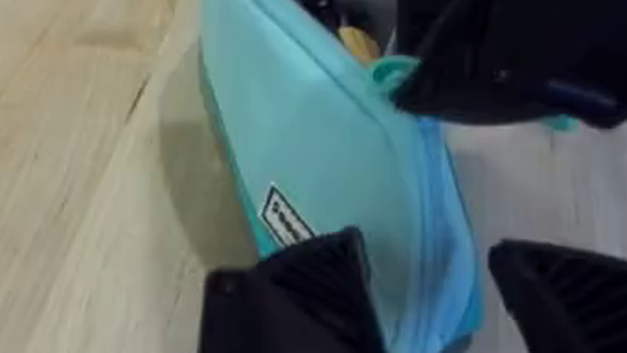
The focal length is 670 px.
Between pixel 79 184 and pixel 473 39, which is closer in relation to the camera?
pixel 473 39

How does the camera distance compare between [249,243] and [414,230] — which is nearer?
[414,230]

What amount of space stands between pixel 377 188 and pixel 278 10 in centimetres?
7.1

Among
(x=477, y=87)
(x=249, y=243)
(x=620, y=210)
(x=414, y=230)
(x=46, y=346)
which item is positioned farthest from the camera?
(x=620, y=210)

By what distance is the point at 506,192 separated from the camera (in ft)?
1.062

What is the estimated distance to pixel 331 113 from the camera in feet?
0.716

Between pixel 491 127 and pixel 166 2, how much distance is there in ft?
0.647

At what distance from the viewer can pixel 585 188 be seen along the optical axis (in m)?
0.330

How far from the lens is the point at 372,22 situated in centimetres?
35.1

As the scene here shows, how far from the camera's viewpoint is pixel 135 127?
0.328m

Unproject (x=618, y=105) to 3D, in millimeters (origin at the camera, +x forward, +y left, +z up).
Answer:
(141, -62, 14)

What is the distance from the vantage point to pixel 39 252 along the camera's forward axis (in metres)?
0.281

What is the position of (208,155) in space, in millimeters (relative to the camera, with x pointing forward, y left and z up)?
(321, 51, 10)

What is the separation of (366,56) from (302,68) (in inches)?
4.22

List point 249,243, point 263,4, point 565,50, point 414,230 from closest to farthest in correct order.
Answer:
point 565,50 < point 414,230 < point 263,4 < point 249,243

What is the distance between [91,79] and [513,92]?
0.860 ft

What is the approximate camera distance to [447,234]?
0.218 m

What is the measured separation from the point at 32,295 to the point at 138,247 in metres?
0.047

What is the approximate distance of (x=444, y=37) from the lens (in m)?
0.169

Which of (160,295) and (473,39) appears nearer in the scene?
(473,39)

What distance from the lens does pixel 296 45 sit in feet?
0.737

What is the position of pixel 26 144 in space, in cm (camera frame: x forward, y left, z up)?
(31.6, 13.8, 1.5)

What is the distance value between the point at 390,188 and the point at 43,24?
255 mm
